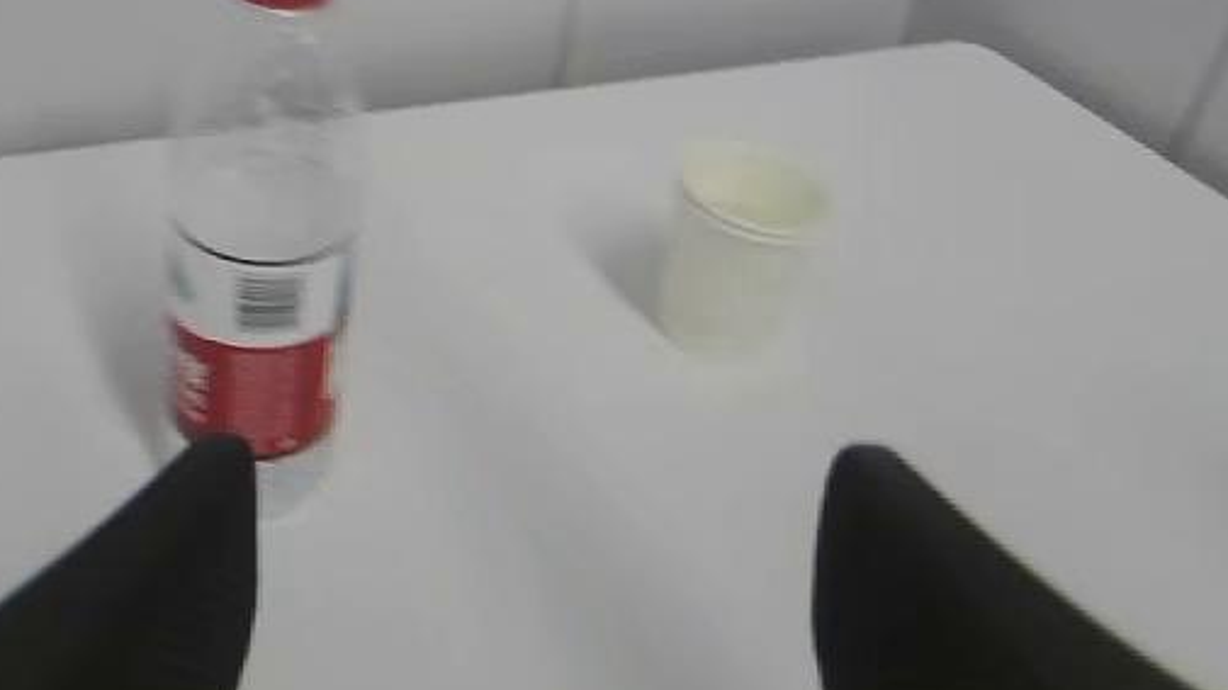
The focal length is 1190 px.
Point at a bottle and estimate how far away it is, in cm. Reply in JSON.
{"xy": [266, 181], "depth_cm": 37.3}
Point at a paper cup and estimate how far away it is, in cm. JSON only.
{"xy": [747, 212], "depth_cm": 56.9}
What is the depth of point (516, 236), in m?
0.633
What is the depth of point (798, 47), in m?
0.963
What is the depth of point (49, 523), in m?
0.427
